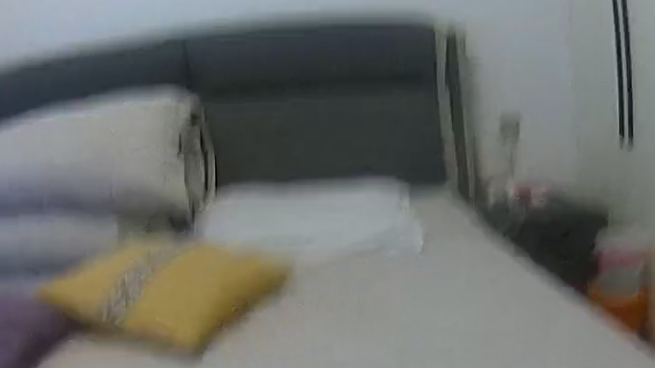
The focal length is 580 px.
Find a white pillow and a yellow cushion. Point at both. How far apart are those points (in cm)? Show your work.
White pillow: pixel (314, 216), depth ≈ 185.1 cm
Yellow cushion: pixel (164, 291), depth ≈ 117.9 cm
Difference across the image ≈ 40.7 cm
Depth difference = 185.1 - 117.9 = 67.2 cm
Total distance = √(difference across the image² + depth difference²) = √(40.7² + 67.2²) = 78.6 cm
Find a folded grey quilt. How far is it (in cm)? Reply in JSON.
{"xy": [42, 192], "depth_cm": 155.6}
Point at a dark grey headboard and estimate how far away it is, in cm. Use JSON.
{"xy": [305, 99], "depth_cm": 213.3}
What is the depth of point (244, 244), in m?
1.761
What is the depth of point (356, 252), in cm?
171.3
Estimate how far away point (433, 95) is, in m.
2.175
